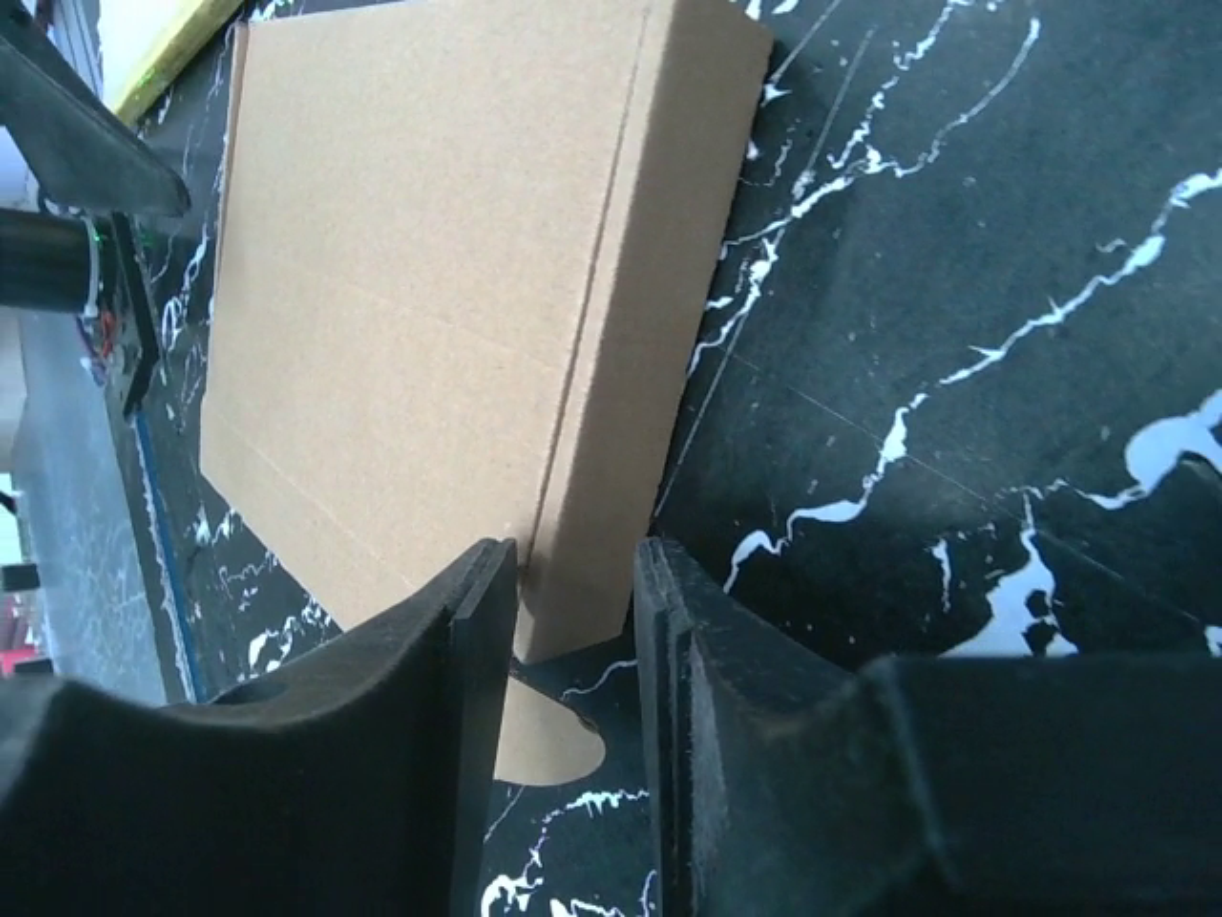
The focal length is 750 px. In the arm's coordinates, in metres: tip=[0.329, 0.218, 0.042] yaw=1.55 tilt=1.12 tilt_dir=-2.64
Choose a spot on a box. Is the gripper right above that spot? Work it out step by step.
Box: at (482, 190)
Going straight down, the gripper lands at: (571, 550)
Offset right in the image ≈ -0.020 m
Offset up in the image ≈ 0.076 m
Image right, in the arm's axes = (cos(yaw), sin(yaw)) = (cos(1.55), sin(1.55)) = (0.021, 1.000)
Image up, in the arm's axes = (-sin(yaw), cos(yaw)) = (-1.000, 0.021)
Move = offset right × image right + offset up × image up = -0.020 × (0.021, 1.000) + 0.076 × (-1.000, 0.021) = (-0.076, -0.018) m
Target = tip + move = (0.329, 0.218) + (-0.076, -0.018) = (0.253, 0.200) m
Length of the move = √((-0.076)² + (-0.018)²) = 0.078 m
Lined up (within 0.02 m)? 0.078 ≥ 0.02, so no
